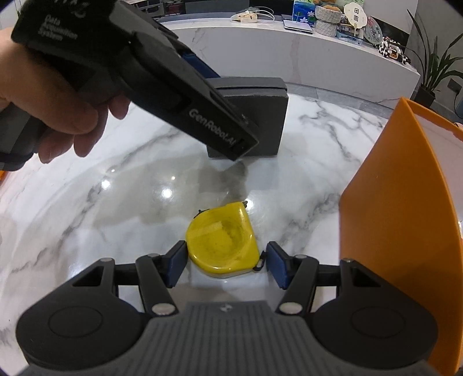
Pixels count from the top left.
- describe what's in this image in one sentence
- A black gripper is over a white marble-look surface with a small round yellow object between its fingers, a dark block behind it and an orange-yellow box on the right.
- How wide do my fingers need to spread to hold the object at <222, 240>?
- 4.1 cm
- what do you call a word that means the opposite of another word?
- It's called an antonym.
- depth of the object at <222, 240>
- 13.0 cm
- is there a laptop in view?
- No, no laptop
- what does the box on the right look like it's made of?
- Cardboard, by the look of it
